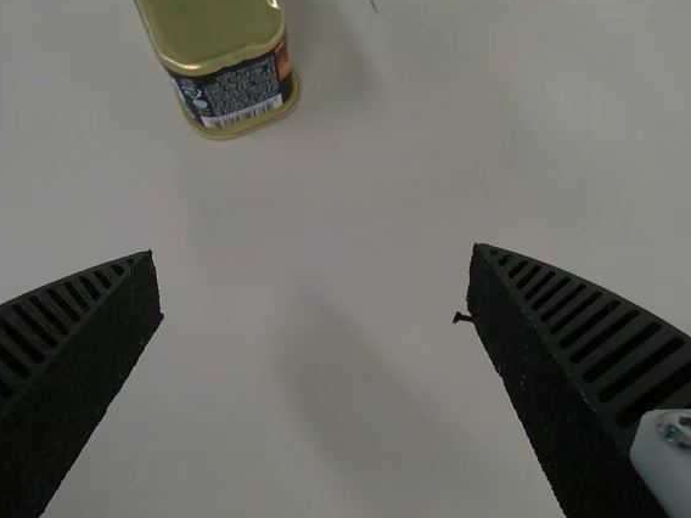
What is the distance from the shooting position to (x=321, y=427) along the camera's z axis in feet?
0.643

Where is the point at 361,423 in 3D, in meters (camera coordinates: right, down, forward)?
(0.007, 0.068, 0.197)

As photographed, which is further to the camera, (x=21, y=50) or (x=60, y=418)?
(x=21, y=50)

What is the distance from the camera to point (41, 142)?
22.1cm

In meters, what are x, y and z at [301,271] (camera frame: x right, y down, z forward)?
(-0.019, 0.006, 0.210)

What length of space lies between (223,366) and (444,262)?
10.6cm

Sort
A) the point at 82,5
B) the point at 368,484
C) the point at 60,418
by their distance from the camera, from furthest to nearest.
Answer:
the point at 82,5, the point at 368,484, the point at 60,418

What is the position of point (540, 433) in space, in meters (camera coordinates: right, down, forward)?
(0.036, 0.032, 0.087)

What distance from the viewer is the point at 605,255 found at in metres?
0.214

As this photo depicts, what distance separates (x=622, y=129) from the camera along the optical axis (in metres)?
0.228

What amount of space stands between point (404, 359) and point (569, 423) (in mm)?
128

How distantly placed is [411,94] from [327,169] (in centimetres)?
5.6

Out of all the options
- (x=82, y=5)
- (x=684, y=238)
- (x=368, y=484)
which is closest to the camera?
(x=368, y=484)

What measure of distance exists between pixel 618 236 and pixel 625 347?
0.523 ft

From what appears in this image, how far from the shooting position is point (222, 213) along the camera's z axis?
215 millimetres

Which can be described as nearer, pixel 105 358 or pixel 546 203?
pixel 105 358

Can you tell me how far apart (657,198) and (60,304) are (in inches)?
9.48

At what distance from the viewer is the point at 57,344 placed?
84mm

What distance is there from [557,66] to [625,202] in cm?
7.5

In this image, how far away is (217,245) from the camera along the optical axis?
0.695 feet

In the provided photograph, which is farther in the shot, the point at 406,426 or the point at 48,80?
the point at 48,80

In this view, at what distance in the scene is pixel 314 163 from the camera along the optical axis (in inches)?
8.72

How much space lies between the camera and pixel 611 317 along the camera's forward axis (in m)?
0.084
